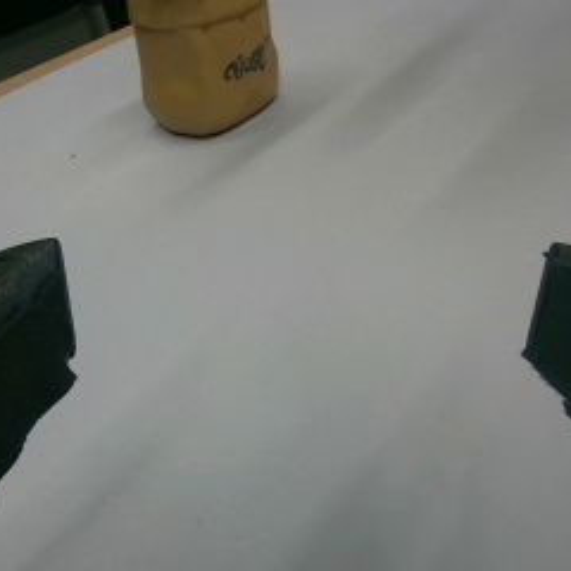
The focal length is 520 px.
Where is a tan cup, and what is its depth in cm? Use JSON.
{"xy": [203, 60], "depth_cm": 27.2}
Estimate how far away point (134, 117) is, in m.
0.34
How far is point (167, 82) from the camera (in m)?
0.28
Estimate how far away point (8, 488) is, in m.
0.15
